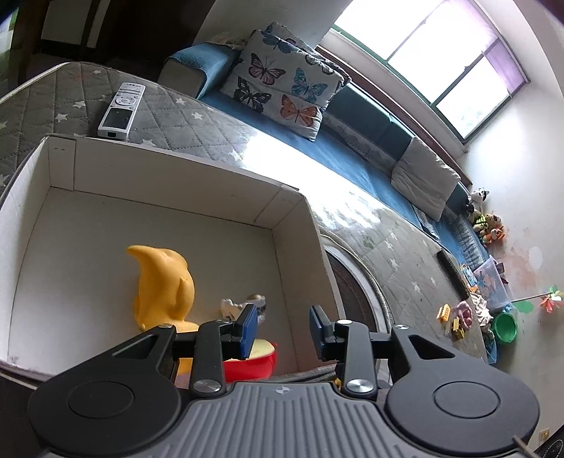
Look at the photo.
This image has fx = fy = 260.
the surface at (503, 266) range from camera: 153cm.
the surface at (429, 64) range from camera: 177cm.
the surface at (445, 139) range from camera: 219cm.
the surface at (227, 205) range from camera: 26cm.
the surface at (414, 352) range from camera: 7cm.
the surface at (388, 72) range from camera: 180cm.
